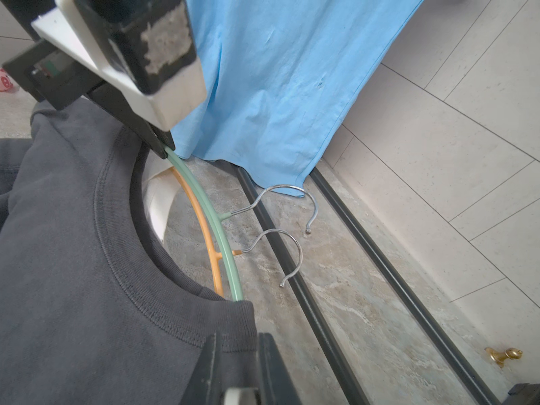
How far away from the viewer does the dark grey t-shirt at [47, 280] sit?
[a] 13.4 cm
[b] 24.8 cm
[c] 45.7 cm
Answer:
a
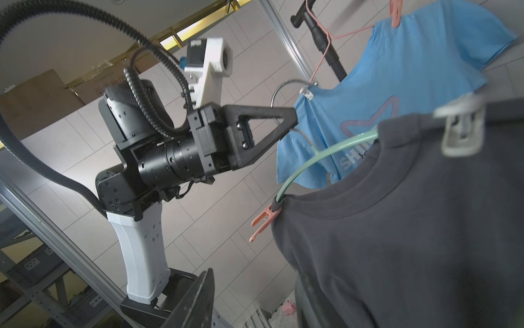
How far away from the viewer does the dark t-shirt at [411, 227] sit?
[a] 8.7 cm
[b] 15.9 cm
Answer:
b
